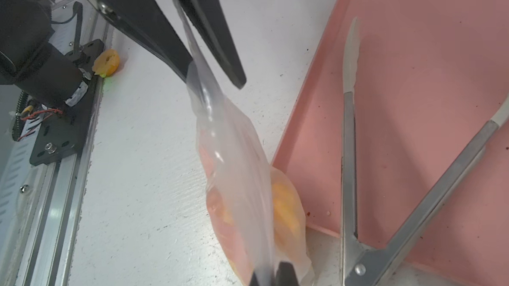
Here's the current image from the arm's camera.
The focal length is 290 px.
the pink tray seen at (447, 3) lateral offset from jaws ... 19 cm right
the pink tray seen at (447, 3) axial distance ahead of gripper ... 25 cm
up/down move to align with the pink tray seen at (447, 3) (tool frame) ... 5 cm up
